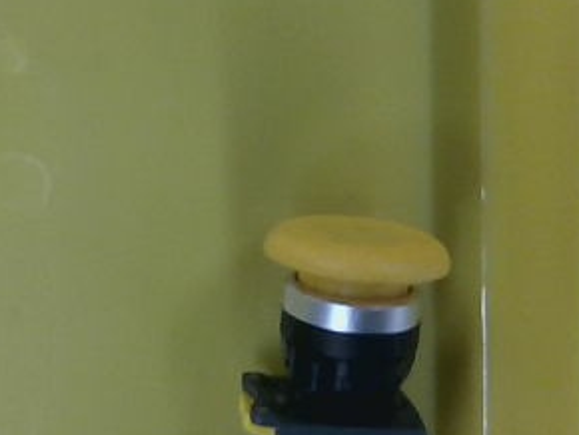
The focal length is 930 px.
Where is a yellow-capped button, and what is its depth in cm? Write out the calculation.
Pixel: (346, 256)
Opposite edges: (265, 251), (450, 267)
Apparent size = sqrt((450 - 265)^2 + (267 - 251)^2) = 186 px
Real size: about 3.8 cm
Depth = focal length * real size / apparent size = 930 * 3.8 / 186 = 19.0 cm
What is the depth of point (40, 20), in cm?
20.7
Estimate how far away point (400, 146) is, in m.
0.21
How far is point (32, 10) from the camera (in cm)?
20.7
